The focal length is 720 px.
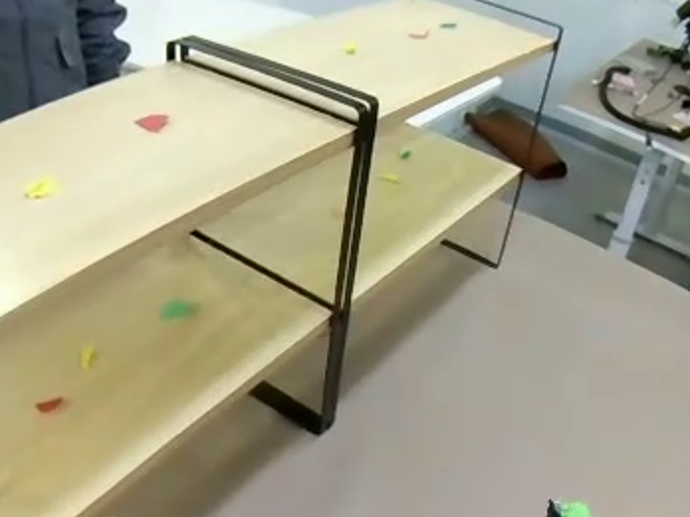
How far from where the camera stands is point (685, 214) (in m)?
3.131

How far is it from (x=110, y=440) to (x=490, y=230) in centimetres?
74.1

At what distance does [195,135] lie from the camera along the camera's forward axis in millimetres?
490

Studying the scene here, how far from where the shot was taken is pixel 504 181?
88.6cm

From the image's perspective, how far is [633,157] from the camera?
350.1 cm

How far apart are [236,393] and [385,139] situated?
49.3 centimetres

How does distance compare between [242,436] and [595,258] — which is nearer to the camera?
[242,436]

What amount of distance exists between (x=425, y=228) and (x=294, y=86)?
269 millimetres

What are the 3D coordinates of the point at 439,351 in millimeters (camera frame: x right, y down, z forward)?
(113, 110, 850)

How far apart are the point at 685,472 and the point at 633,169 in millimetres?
3056

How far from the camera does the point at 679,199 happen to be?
3234 mm

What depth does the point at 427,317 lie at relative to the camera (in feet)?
2.950

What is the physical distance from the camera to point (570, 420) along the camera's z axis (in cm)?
77.9

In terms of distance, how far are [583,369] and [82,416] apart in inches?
23.86

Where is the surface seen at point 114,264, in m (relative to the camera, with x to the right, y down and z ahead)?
(-0.123, 0.001, 0.372)

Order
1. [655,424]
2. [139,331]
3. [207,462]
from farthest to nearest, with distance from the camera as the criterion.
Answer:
[655,424] → [207,462] → [139,331]

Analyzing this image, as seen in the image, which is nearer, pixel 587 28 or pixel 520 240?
pixel 520 240

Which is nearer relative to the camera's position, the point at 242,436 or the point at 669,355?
the point at 242,436

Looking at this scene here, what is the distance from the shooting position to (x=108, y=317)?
1.954ft

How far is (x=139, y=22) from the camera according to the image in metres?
1.945

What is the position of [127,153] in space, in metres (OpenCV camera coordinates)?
(-0.143, -0.072, 0.460)

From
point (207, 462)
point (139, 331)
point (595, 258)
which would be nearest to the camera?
point (139, 331)

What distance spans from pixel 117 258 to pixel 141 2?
198.1 cm
